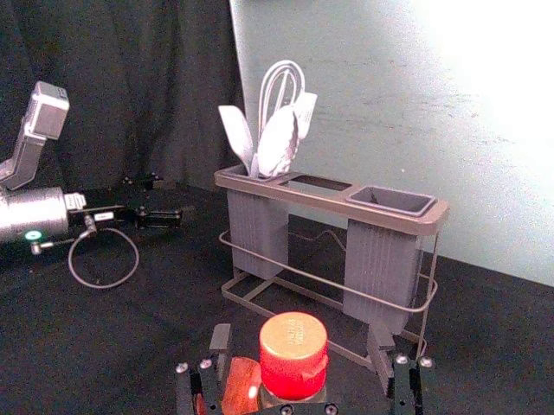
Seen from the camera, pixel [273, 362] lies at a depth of 138 mm.
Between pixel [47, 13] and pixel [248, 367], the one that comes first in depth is pixel [248, 367].
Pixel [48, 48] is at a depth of 694 mm.
